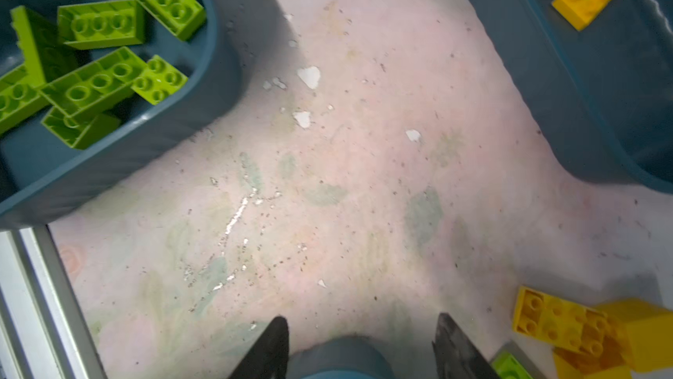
To back off from the green brick at (90, 89), should the gripper head left or right in the camera's view?
a) right
b) left
a) right
If I crop the image to keep only what lies right of the gripper, will the green brick at (90, 89) still be in the crop?
a) yes
b) no
b) no
